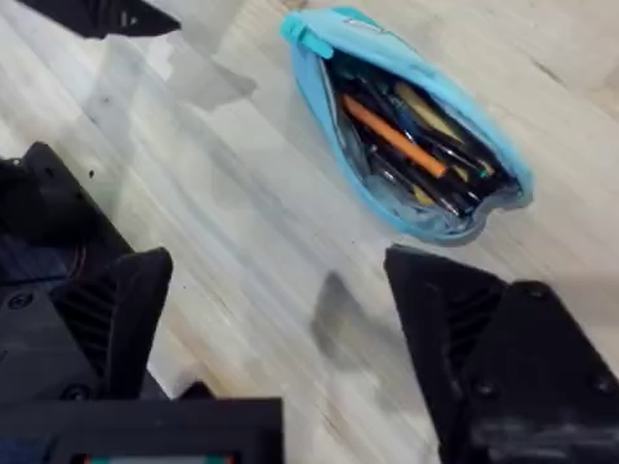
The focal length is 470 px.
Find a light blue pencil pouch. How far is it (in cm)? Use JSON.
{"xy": [325, 32], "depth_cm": 34.1}
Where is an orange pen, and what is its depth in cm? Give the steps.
Location: (412, 150)
Endpoints: (342, 100), (444, 174)
Size in pixels = √((444 - 342)² + (174 - 100)²) = 126 px
Actual size ≈ 10.1 cm
Distance from the camera = focal length × actual size / size in pixels = 470 × 10.1 / 126 = 37.7 cm
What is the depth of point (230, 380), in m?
0.451
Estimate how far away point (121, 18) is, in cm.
32.8
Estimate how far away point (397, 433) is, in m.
0.395
